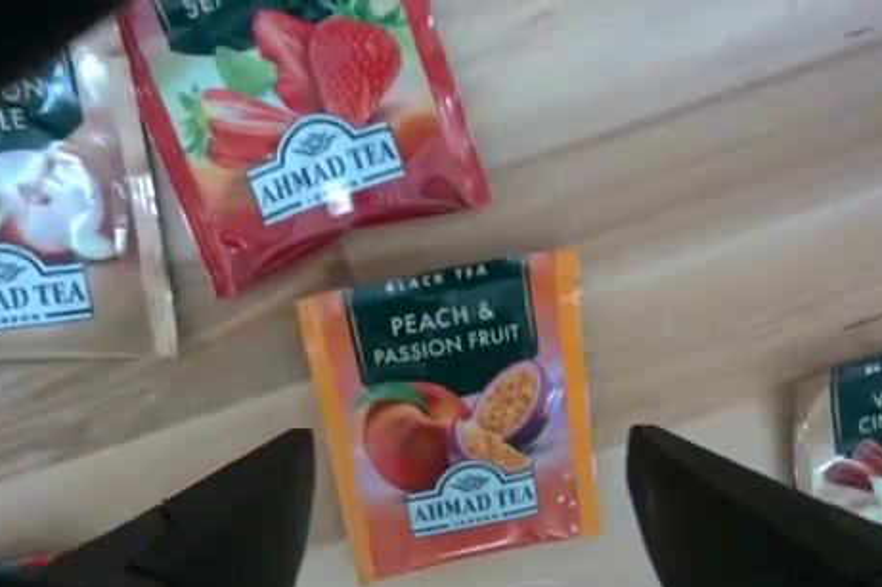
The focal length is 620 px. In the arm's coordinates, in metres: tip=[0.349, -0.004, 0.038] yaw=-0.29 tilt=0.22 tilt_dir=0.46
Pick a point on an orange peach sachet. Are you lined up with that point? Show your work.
Orange peach sachet: pixel (454, 413)
Where the gripper would land: (432, 394)
Offset right in the picture ≈ 0.006 m
Offset up in the picture ≈ -0.005 m
Picture right, in the arm's axes = (cos(yaw), sin(yaw)) = (cos(-0.29), sin(-0.29)) = (0.958, -0.286)
Picture up, in the arm's axes = (-sin(yaw), cos(yaw)) = (0.286, 0.958)
Move = offset right * picture right + offset up * picture up = 0.006 * (0.958, -0.286) + (-0.005) * (0.286, 0.958) = (0.004, -0.007) m
Goal = tip + move = (0.349, -0.004) + (0.004, -0.007) = (0.353, -0.011) m
Distance to move = sqrt(0.004^2 + (-0.007)^2) = 0.008 m
Lined up (within 0.02 m)? 0.008 < 0.02, so yes
